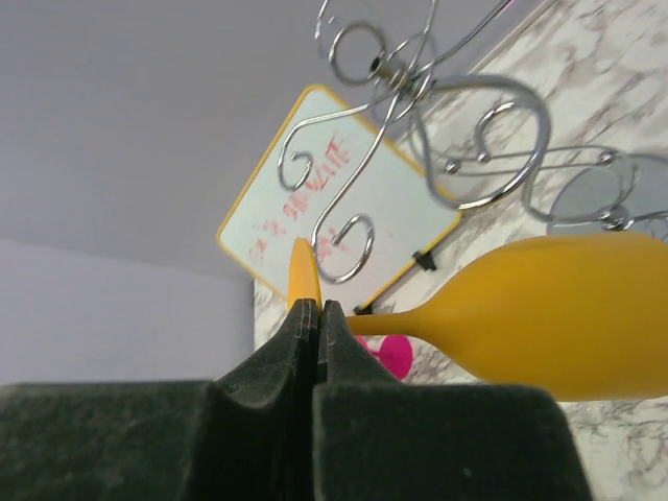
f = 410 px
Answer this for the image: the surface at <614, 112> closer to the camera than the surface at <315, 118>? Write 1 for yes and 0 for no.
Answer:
1
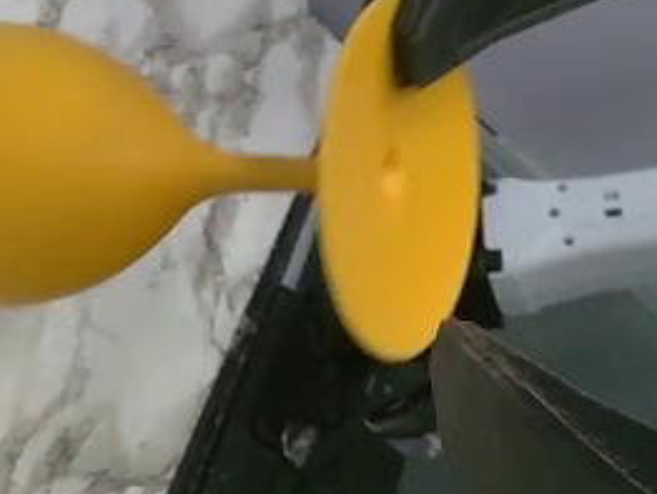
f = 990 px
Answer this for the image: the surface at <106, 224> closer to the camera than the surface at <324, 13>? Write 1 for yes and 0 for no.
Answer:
1
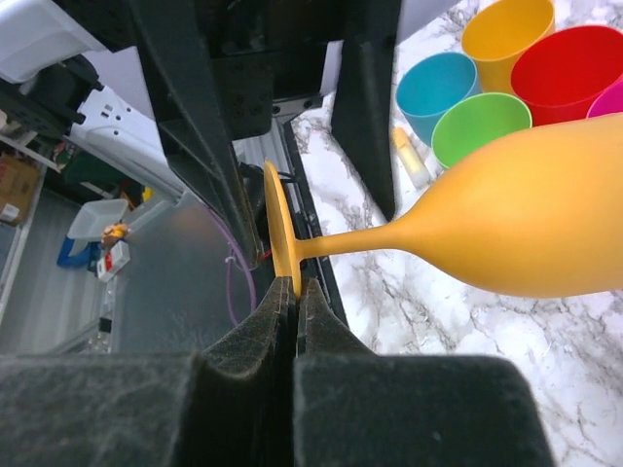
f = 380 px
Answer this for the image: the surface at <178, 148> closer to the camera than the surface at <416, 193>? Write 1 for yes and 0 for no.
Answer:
1
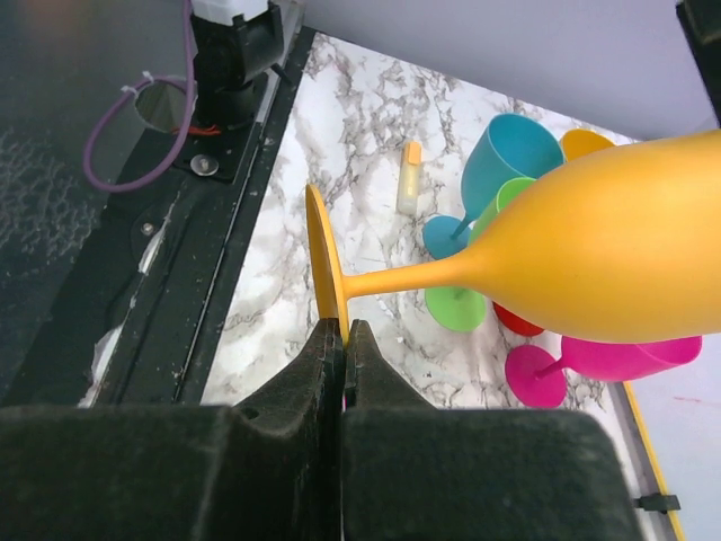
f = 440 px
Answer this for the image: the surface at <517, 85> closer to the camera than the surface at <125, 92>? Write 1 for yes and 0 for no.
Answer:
0
